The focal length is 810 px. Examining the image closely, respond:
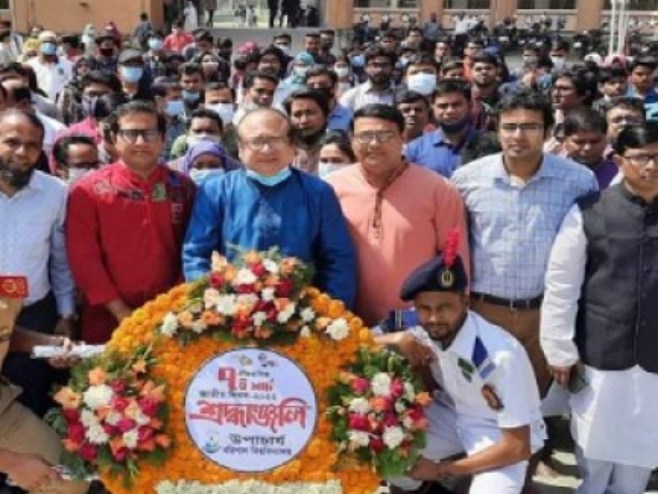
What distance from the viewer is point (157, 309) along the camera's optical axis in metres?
3.44

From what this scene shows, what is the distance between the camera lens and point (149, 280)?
157 inches

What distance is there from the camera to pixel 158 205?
4.00 m

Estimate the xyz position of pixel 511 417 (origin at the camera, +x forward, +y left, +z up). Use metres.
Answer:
(3.64, -0.79, -0.74)

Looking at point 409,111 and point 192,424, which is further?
point 409,111

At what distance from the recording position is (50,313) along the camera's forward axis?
164 inches

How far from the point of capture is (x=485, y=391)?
3648 mm

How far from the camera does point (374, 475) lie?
11.5 ft

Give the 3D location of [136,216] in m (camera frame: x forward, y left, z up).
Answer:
(3.94, 0.95, 0.15)

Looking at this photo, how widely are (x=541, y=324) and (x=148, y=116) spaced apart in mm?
2169

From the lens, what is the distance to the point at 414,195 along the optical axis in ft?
13.4

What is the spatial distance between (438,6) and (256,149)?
3203 centimetres

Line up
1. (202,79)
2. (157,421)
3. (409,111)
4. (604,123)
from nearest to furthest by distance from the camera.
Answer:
(157,421) < (604,123) < (409,111) < (202,79)

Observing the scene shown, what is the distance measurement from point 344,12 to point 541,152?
1210 inches

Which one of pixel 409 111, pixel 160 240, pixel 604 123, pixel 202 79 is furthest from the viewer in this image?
pixel 202 79

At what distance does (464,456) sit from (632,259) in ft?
3.92

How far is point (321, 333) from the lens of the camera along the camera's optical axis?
11.4ft

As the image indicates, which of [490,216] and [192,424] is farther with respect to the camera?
[490,216]

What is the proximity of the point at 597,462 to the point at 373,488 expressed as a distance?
4.10 ft

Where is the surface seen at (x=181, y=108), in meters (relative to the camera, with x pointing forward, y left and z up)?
(8.19, 1.51, 1.41)

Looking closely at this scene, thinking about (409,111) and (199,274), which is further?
(409,111)

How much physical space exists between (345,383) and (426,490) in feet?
3.66

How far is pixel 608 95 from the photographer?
8.76 m
